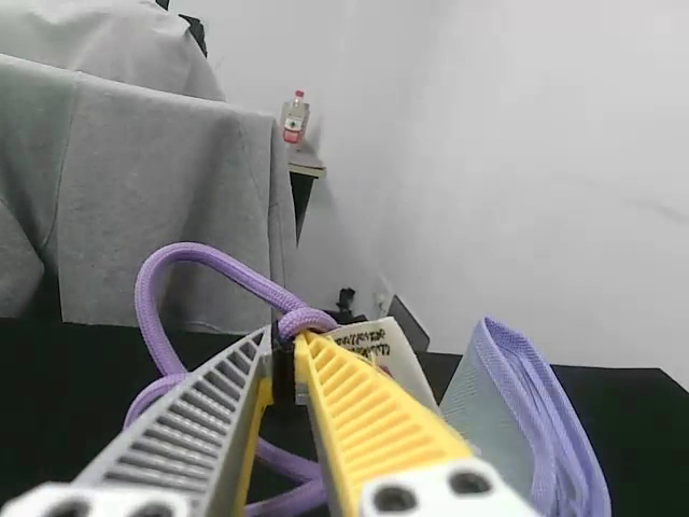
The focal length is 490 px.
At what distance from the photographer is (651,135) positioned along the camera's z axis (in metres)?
0.769

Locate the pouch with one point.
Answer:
[517, 377]

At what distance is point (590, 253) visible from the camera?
0.867 m

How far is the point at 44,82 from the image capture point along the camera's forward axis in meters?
0.536

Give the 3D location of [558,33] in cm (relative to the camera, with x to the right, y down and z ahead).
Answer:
(45.5, -43.8, 97.4)

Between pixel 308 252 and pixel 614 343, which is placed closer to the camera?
pixel 614 343

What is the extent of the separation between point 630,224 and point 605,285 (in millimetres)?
111

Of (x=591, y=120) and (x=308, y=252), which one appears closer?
(x=591, y=120)

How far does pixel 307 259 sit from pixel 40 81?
1532 mm

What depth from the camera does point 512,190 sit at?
1082mm

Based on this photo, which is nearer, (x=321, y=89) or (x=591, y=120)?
(x=591, y=120)

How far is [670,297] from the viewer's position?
72.5 centimetres

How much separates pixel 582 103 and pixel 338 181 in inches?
44.83

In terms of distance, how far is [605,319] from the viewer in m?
0.829

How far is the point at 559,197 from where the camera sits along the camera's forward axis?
3.095 feet

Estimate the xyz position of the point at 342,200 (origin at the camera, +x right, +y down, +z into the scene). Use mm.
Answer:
(52, -213, 1955)

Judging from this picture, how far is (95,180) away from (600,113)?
0.824 meters

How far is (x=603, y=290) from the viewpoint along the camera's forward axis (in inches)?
32.99
